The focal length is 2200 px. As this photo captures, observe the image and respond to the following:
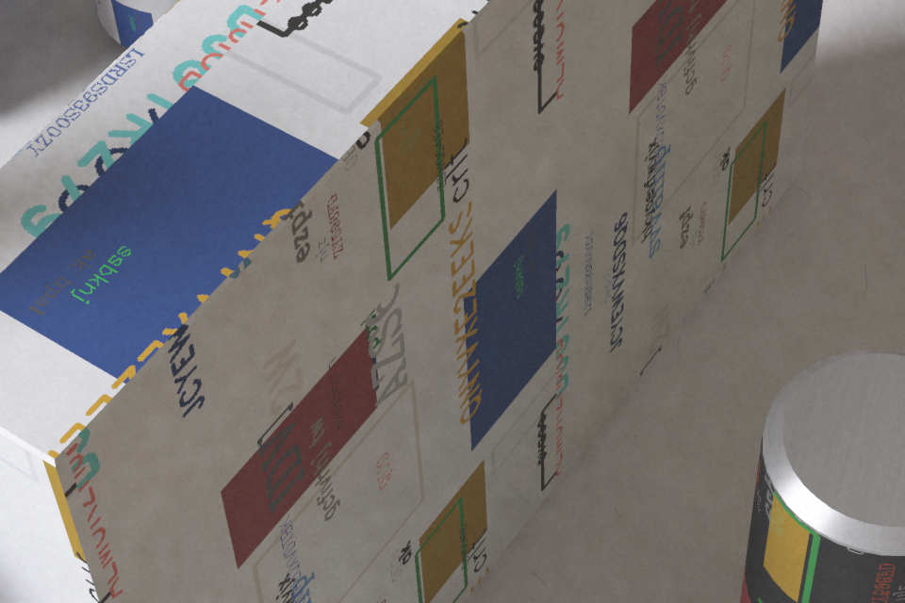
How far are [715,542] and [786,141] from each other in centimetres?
13.1

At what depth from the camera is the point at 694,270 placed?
2.117 feet

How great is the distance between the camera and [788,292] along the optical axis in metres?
0.665

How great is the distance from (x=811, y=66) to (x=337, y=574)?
23.4 centimetres

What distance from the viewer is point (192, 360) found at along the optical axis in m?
0.407

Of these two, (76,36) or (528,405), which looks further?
(76,36)

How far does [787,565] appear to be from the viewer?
482 mm

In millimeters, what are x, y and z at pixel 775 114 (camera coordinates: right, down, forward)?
(95, -55, 644)

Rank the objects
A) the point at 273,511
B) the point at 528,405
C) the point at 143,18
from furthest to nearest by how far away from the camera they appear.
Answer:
the point at 143,18
the point at 528,405
the point at 273,511

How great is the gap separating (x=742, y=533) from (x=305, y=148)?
238 millimetres

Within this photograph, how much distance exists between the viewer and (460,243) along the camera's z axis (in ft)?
1.605

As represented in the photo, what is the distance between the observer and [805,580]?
0.479 metres

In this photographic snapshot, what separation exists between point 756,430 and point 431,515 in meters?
0.127

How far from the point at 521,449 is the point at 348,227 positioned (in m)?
0.163

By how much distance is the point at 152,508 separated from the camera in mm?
420

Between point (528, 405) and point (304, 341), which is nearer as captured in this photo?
point (304, 341)

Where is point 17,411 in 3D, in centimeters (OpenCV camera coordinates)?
(-7.7, 1.9, 38.9)

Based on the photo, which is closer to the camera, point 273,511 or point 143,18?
point 273,511

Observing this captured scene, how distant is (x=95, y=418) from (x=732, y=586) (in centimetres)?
26.4

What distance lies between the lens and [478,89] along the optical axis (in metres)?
0.461

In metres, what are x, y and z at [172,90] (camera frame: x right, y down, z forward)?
(-0.055, -0.042, 0.435)

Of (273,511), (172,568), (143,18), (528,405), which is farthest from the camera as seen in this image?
(143,18)

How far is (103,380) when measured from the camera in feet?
1.288
